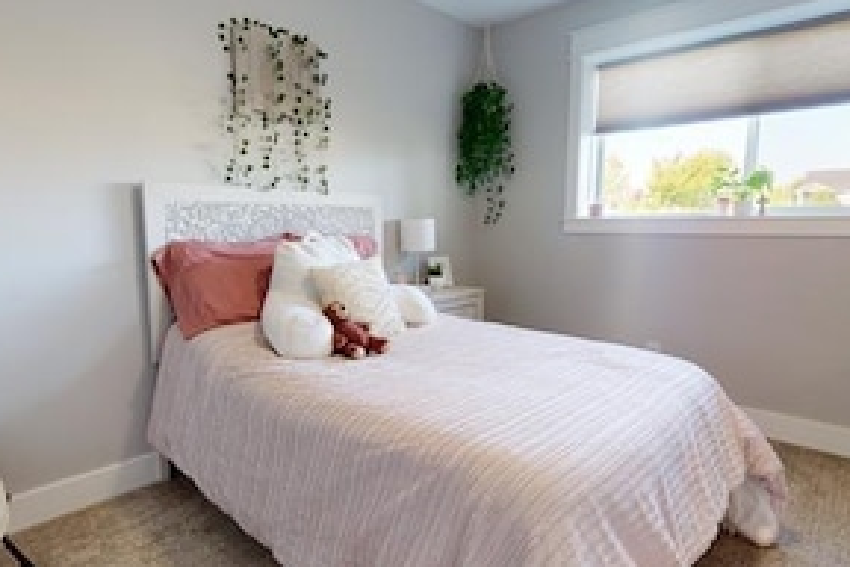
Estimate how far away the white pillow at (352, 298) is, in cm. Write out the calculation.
Edge pixels: (310, 272), (407, 326)
True size: about 42.3 cm
Size in the image = sqrt((407 - 310)^2 + (326 - 272)^2) = 111 px
Focal length: about 560 px
Distance from the camera = focal length * true size / size in the image = 560 * 42.3 / 111 = 213.4 cm
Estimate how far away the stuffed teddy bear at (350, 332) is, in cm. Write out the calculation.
Edge pixels: (321, 309), (384, 352)
True size: about 26.8 cm
Size in the image = sqrt((384 - 321)^2 + (352 - 309)^2) = 76 px
Distance from the camera = focal length * true size / size in the image = 560 * 26.8 / 76 = 197.5 cm
